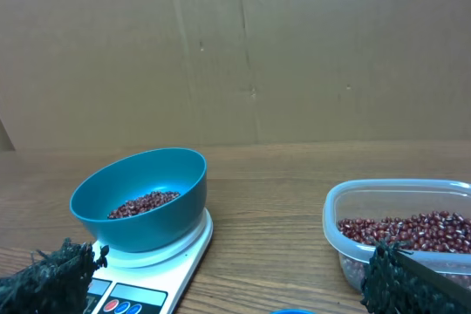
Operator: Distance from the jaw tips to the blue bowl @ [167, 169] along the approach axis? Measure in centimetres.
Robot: About 31.0 cm along the axis.
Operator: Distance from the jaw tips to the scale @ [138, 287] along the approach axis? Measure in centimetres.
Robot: About 14.4 cm along the axis.
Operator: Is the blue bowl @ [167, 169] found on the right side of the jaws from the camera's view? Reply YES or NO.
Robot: NO
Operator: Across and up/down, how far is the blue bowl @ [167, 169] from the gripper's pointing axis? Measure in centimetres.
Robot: Move the gripper 10.2 cm left and 12.7 cm down.
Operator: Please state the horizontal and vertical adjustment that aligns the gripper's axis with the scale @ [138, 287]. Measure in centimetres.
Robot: In the tool frame, pointing the fingers straight at the scale @ [138, 287] calls for a shift of 10.4 cm left and 18.4 cm down.
